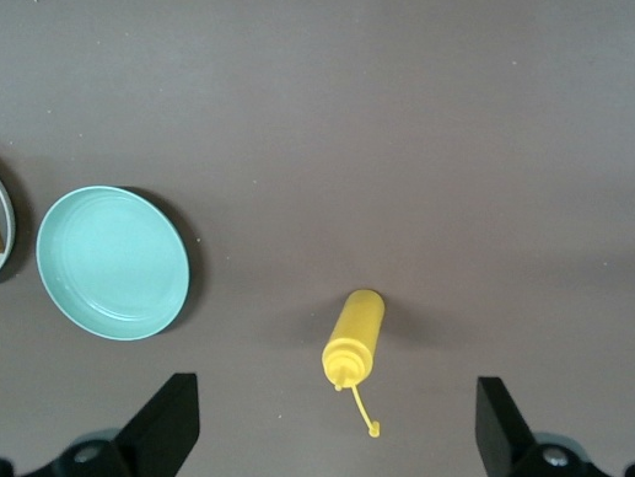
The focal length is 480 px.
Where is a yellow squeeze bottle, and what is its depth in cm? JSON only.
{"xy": [349, 352], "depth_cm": 43.5}
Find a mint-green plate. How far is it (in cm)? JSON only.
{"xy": [112, 255], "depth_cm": 59.8}
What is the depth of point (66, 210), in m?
0.580
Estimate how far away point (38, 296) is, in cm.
63.0
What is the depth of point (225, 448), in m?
0.650
